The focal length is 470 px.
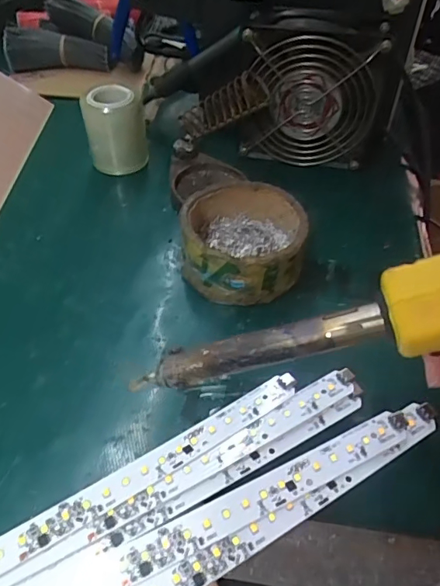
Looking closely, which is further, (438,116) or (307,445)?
(438,116)

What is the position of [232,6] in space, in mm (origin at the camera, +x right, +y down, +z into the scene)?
(9, -208, 342)

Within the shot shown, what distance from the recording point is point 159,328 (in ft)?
1.033

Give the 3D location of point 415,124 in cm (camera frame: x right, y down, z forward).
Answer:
(35.1, -30.2, 83.9)

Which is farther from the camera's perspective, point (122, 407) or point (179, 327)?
point (179, 327)

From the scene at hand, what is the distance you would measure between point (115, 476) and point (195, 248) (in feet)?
0.481

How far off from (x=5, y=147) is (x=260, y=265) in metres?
0.276

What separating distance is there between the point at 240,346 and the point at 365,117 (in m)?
0.324

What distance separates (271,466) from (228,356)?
0.091m

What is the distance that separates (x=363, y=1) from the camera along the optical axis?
0.356 meters

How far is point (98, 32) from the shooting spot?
0.510 metres

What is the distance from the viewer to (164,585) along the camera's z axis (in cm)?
20.2

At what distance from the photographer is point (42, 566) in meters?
0.203

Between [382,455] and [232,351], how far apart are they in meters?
0.118

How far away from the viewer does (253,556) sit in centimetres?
21.0

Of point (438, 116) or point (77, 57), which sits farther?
point (438, 116)

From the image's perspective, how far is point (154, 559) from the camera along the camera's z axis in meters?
0.207

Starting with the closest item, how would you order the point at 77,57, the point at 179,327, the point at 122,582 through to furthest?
the point at 122,582
the point at 179,327
the point at 77,57

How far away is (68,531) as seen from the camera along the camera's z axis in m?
0.213

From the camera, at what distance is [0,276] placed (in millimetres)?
341

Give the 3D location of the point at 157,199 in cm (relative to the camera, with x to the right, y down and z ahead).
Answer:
(-5.3, -8.0, 40.2)

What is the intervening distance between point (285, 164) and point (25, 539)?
35.4 cm

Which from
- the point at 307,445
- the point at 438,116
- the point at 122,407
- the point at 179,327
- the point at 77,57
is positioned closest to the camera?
the point at 307,445
